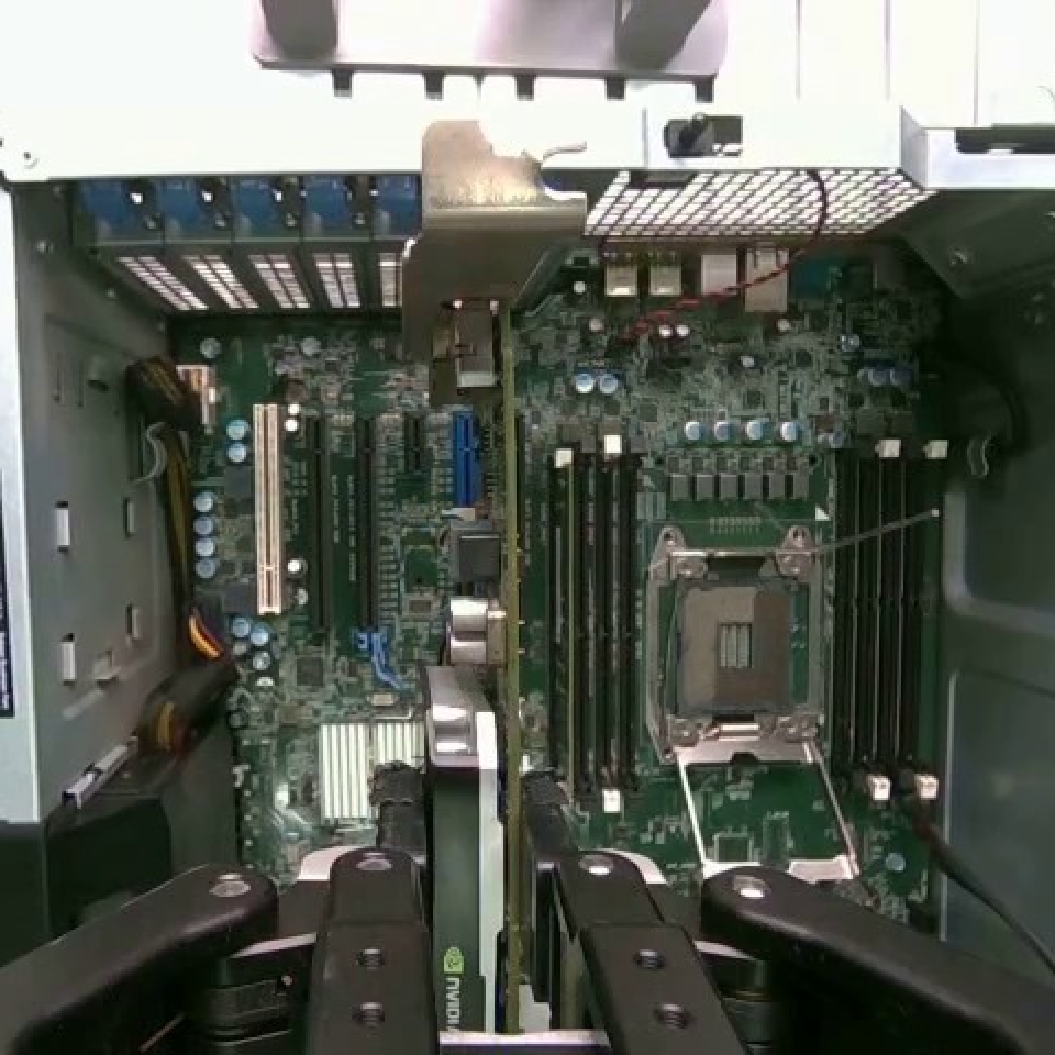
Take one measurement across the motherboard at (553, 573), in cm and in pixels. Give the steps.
Physical size ~ 31.7 cm
Opposite edges: (196, 560), (932, 588)
Size in pixels = sqrt((932 - 196)**2 + (588 - 560)**2) = 737 px
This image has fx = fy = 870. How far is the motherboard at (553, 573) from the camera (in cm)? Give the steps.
Depth = focal length * physical size / size in pixels = 870 * 31.7 / 737 = 37.4 cm
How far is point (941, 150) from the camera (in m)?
0.231
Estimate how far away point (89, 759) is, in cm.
26.2
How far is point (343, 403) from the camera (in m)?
0.364
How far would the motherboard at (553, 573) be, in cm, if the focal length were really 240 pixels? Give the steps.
Depth = focal length * physical size / size in pixels = 240 * 31.7 / 737 = 10.3 cm
